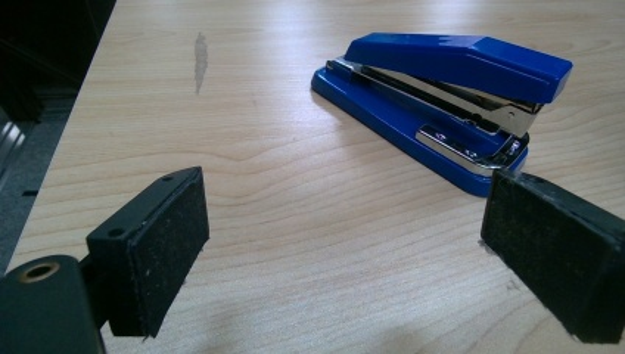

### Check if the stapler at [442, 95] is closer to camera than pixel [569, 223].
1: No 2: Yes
1

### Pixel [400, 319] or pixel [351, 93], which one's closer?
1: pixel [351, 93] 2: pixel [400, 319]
2

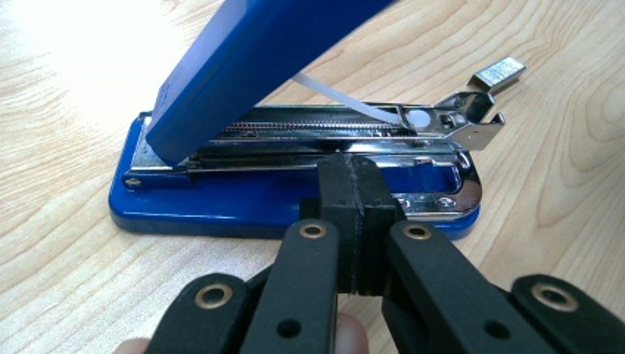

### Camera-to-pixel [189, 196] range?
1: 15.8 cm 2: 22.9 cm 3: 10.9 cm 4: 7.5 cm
3

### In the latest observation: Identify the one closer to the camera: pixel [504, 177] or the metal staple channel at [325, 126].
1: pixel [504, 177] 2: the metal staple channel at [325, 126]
2

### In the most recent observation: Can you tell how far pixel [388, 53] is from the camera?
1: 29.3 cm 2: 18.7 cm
2

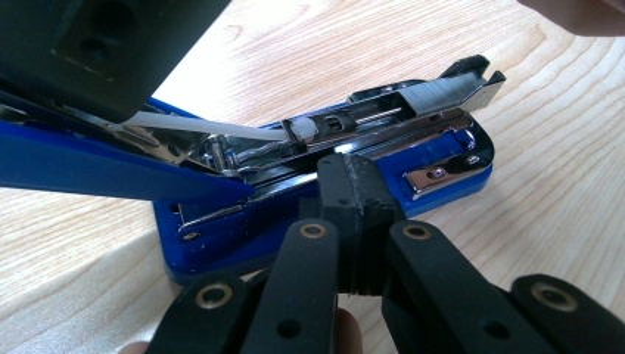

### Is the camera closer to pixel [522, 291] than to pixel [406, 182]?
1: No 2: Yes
2

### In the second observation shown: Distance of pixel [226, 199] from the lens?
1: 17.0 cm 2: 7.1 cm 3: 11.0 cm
3

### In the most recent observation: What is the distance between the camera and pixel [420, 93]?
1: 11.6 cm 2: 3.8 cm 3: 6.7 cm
1

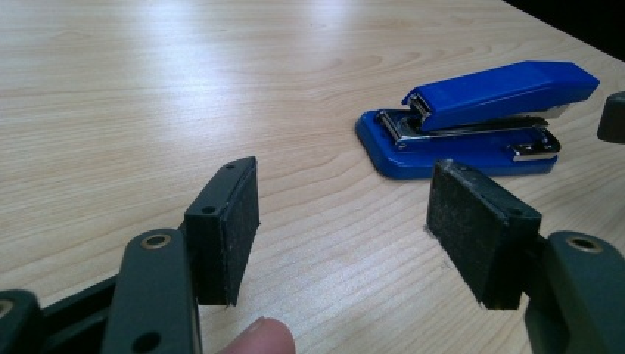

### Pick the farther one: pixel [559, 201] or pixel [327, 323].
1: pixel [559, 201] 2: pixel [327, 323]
1

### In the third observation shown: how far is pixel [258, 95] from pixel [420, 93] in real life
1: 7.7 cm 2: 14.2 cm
1

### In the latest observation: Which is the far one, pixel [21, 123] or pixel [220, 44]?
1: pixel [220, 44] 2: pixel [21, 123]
1

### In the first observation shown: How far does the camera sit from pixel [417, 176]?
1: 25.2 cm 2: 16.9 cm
2

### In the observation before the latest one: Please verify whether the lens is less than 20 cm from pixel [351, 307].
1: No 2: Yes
2

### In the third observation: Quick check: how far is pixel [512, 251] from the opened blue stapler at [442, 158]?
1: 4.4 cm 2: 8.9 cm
1

